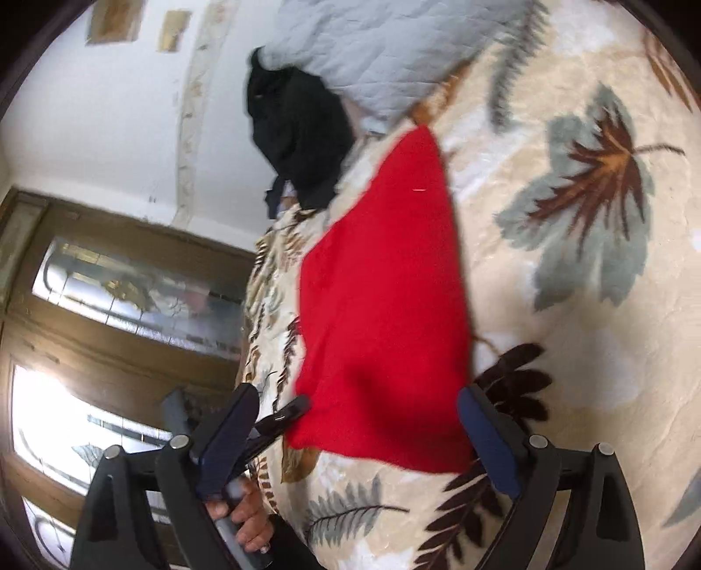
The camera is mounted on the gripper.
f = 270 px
[request] please estimate depth for the spot at pixel (281, 388)
(in inches) Roughly is fine. Return JSON.
[reply] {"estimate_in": 18}
[request] Depth-wise, the sweater at pixel (386, 307) or the spot at pixel (184, 247): which comes first? Return JSON.
[reply] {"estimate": "sweater at pixel (386, 307)"}
[request] Tell me how far into the scene the spot at pixel (499, 133) sits, measured from the camera. (in inches) Roughly is fine. Return JSON.
[reply] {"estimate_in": 7}
